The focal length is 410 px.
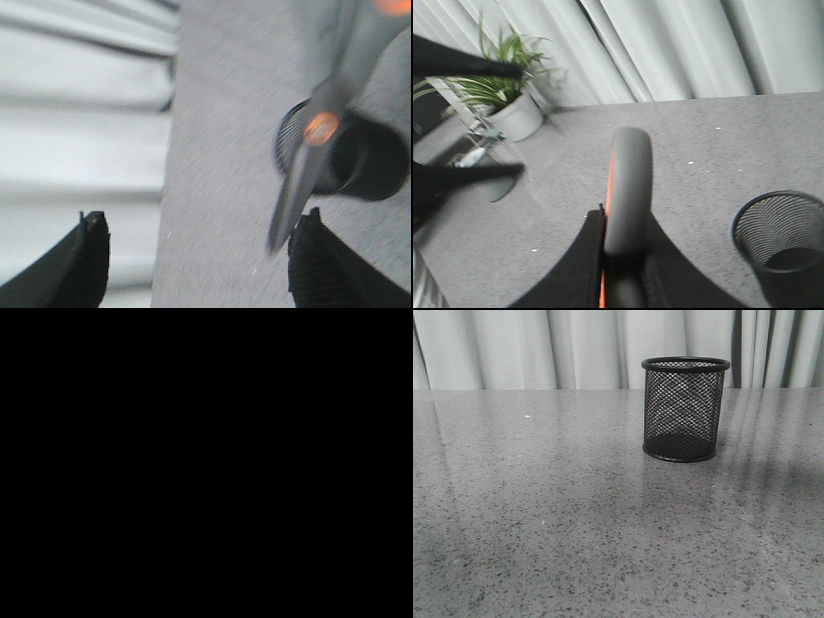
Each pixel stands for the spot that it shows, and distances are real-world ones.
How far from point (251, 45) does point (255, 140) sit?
0.138m

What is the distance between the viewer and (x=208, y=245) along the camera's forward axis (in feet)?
1.836

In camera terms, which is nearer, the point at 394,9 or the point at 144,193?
the point at 394,9

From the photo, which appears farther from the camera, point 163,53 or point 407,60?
point 163,53

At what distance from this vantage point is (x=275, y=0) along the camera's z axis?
54.0 centimetres

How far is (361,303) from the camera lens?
0.075 metres

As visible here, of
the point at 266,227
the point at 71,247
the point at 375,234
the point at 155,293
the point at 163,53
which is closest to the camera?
the point at 71,247

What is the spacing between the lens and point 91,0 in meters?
0.596

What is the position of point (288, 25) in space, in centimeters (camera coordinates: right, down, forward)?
(10.7, -16.5, 51.7)

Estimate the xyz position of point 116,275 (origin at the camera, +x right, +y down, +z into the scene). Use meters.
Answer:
(-0.129, 0.174, 0.603)

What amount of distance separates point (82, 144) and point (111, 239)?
14.2cm

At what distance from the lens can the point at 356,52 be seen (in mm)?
191

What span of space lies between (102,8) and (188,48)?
14.6 cm

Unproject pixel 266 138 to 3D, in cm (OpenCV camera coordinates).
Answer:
(7.7, -2.0, 51.8)

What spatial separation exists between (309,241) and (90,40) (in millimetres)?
575

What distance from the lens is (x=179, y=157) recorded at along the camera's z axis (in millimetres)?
634

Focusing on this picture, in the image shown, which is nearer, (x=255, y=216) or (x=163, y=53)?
(x=255, y=216)

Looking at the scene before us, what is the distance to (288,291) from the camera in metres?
0.461

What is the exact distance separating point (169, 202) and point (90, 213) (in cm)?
12.4

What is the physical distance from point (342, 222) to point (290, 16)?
10.37 inches

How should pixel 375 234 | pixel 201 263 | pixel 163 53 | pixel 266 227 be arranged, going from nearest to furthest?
pixel 375 234
pixel 266 227
pixel 201 263
pixel 163 53

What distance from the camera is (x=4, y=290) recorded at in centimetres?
7.5

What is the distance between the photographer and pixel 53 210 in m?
0.546
